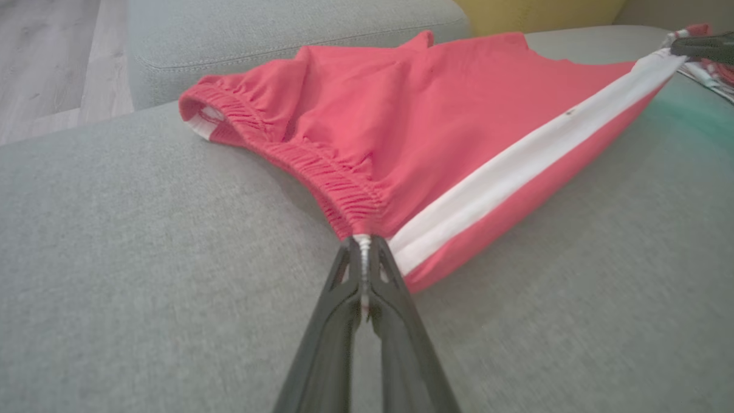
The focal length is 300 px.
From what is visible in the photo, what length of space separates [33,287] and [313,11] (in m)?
0.45

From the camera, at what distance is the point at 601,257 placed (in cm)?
15.5

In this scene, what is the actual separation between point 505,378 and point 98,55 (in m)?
1.53

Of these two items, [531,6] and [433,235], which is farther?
[531,6]

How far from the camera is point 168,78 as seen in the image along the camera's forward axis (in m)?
0.37

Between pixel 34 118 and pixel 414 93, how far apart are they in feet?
3.83

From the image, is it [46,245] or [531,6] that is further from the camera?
[531,6]

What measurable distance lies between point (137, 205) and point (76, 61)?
1.35 m

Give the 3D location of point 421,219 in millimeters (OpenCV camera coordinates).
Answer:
(23, 5, 127)

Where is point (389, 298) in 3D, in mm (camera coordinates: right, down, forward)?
(6, 24, 77)

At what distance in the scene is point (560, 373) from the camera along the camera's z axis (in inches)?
4.72

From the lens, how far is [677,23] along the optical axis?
533 mm

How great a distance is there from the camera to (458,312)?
0.13m

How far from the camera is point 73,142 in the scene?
214 millimetres

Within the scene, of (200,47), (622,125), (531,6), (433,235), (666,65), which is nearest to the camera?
(433,235)

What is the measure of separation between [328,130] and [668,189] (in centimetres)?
22.3

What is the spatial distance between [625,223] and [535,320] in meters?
0.09

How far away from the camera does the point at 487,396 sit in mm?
114

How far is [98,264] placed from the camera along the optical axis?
141 mm

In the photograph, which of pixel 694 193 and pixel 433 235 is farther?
pixel 694 193

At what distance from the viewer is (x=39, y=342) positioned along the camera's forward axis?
0.382ft

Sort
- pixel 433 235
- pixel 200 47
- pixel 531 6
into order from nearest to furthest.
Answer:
1. pixel 433 235
2. pixel 200 47
3. pixel 531 6

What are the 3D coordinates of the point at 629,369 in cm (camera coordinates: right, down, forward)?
(11.5, 7.1, 12.3)
